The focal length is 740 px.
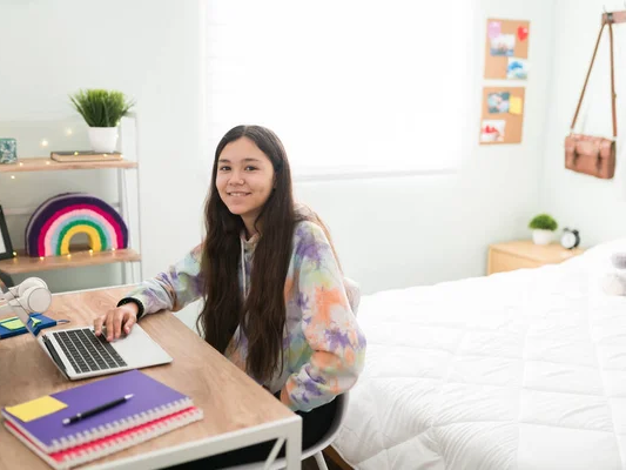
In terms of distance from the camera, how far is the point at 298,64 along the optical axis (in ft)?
11.1

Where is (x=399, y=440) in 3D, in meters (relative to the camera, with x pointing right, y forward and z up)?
(0.23, 1.98, -0.55)

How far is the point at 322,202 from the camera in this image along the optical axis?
356 cm

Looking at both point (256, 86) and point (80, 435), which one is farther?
point (256, 86)

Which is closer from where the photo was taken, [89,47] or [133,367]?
[133,367]

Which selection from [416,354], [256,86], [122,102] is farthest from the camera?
[256,86]

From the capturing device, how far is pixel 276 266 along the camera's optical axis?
1697 millimetres

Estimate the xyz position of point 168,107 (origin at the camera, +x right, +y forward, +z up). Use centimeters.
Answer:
(-61, 311, 54)

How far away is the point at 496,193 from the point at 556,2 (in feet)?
3.53

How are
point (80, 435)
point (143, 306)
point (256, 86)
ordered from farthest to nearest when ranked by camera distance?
1. point (256, 86)
2. point (143, 306)
3. point (80, 435)

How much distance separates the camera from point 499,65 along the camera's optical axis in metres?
3.92

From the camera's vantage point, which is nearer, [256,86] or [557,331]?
[557,331]

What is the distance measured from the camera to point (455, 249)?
159 inches

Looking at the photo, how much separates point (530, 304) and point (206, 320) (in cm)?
143

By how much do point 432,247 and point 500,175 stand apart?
0.58 meters

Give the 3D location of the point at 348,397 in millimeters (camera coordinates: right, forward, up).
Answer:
(81, 1691, -373)

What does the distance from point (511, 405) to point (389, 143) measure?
2003 millimetres

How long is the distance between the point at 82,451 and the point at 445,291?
6.70ft

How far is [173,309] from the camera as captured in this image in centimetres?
191

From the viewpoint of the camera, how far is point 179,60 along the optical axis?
309cm

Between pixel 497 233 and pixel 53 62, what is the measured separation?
8.26ft

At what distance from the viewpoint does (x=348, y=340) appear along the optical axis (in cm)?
156

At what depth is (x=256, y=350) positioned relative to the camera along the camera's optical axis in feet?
5.64
